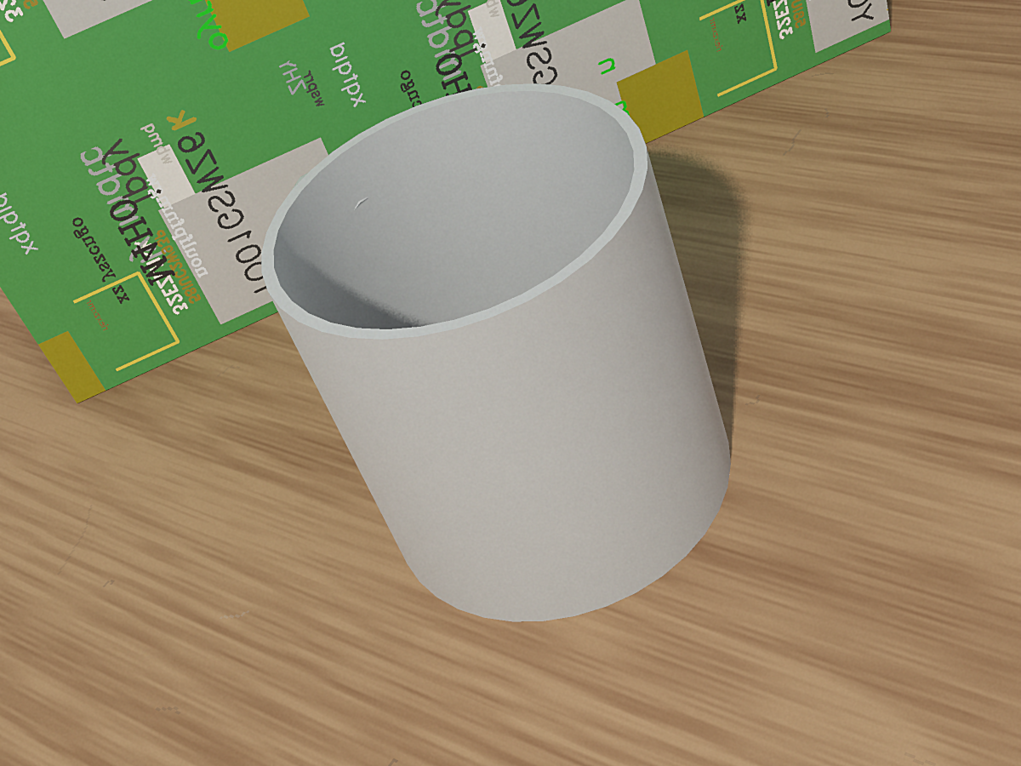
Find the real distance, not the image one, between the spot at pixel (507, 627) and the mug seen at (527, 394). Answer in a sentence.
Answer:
The distance from the spot at pixel (507, 627) to the mug seen at (527, 394) is 7.7 cm.
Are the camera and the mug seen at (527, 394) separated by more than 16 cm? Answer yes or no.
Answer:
Yes.
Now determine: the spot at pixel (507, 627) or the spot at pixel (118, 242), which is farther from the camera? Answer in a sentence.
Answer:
Between the spot at pixel (507, 627) and the spot at pixel (118, 242), the one lying at greater depth is the spot at pixel (118, 242).
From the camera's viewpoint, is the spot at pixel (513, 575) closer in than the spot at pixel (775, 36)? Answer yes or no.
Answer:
Yes.
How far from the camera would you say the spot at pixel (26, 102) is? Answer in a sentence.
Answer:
Judging by eye, the spot at pixel (26, 102) is 43.5 cm from the camera.
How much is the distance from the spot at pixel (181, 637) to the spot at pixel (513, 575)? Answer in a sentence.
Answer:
The straight-line distance between the spot at pixel (181, 637) and the spot at pixel (513, 575) is 10.0 cm.
